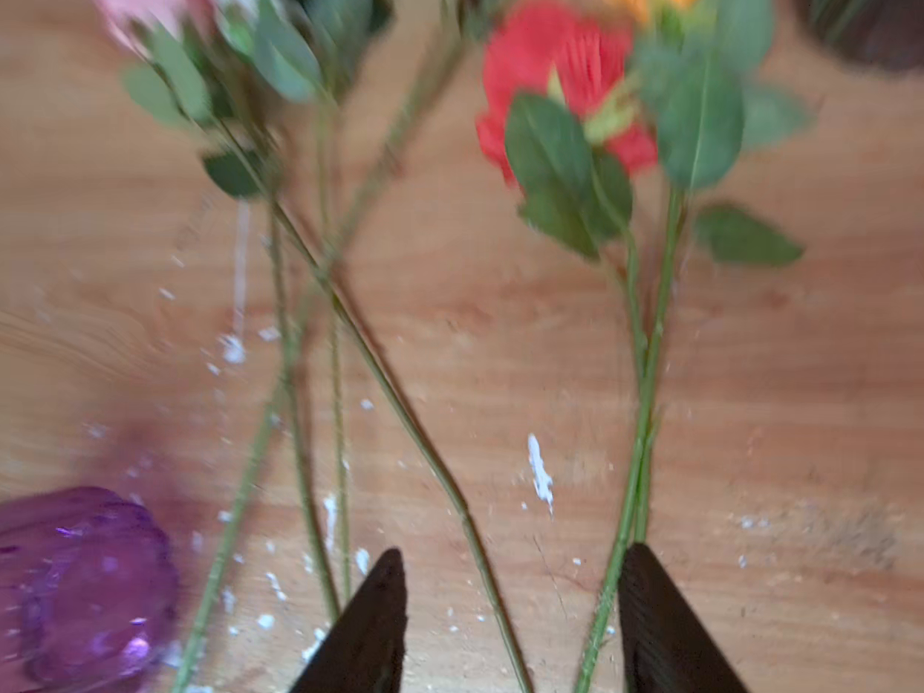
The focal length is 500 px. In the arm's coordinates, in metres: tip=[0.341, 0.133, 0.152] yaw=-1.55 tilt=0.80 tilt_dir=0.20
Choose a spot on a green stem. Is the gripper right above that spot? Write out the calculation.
Green stem: at (674, 194)
Spot straight below the gripper: (565, 505)
Error right in the image ~ 0.061 m
Error up in the image ~ 0.138 m
Image right, in the arm's axes = (cos(yaw), sin(yaw)) = (cos(-1.55), sin(-1.55)) = (0.021, -1.000)
Image up, in the arm's axes = (-sin(yaw), cos(yaw)) = (1.000, 0.021)
Move = error right * image right + error up * image up = 0.061 * (0.021, -1.000) + 0.138 * (1.000, 0.021) = (0.139, -0.058) m
Target = tip + move = (0.341, 0.133) + (0.139, -0.058) = (0.480, 0.075) m
Distance to move = sqrt(0.139**2 + (-0.058)**2) = 0.151 m
Lined up (within 0.02 m)? 0.151 >= 0.02, so no
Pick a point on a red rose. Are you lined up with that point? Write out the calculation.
Red rose: at (545, 38)
Spot straight below the gripper: (565, 505)
Error right in the image ~ 0.001 m
Error up in the image ~ 0.198 m
Image right, in the arm's axes = (cos(yaw), sin(yaw)) = (cos(-1.55), sin(-1.55)) = (0.021, -1.000)
Image up, in the arm's axes = (-sin(yaw), cos(yaw)) = (1.000, 0.021)
Move = error right * image right + error up * image up = 0.001 * (0.021, -1.000) + 0.198 * (1.000, 0.021) = (0.198, 0.003) m
Target = tip + move = (0.341, 0.133) + (0.198, 0.003) = (0.539, 0.136) m
Distance to move = sqrt(0.198**2 + 0.003**2) = 0.198 m
Lined up (within 0.02 m)? 0.198 >= 0.02, so no
